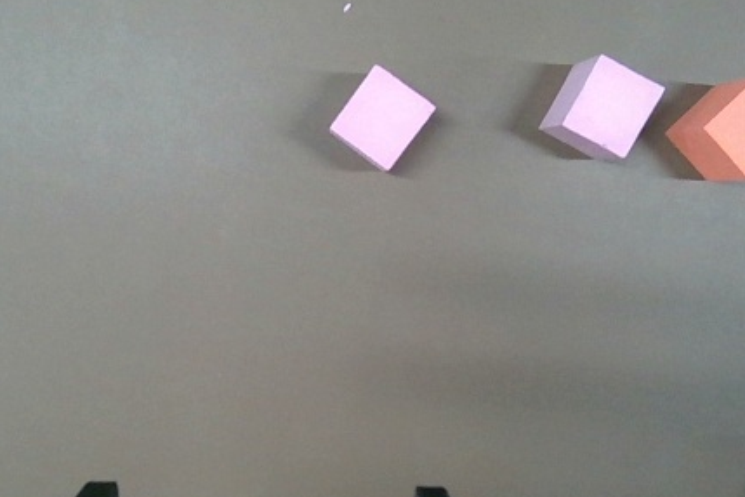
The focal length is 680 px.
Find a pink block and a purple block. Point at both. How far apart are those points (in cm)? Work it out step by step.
Pink block: pixel (384, 115), depth ≈ 54.0 cm
Purple block: pixel (601, 108), depth ≈ 53.8 cm
Difference across the image ≈ 17.5 cm
Depth difference = 54.0 − 53.8 = 0.2 cm
Straight-line distance = √(difference across the image² + depth difference²) = √(17.5² + 0.2²) = 17.5 cm
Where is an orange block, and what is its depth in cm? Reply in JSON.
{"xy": [740, 125], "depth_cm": 53.9}
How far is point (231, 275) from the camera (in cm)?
62.3
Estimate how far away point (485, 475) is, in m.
0.650
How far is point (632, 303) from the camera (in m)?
0.624
